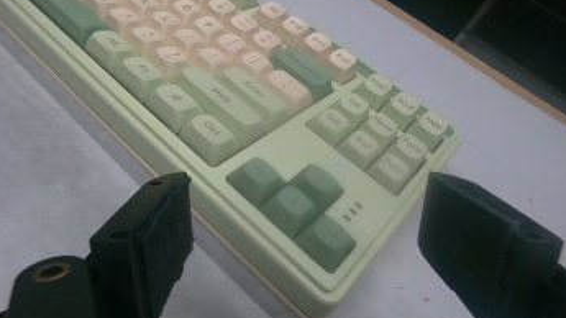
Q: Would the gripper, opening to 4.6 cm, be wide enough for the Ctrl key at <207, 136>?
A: yes
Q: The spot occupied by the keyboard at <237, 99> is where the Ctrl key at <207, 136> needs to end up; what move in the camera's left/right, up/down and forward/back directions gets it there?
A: 1.0 cm right; 2.1 cm up; 2.0 cm forward
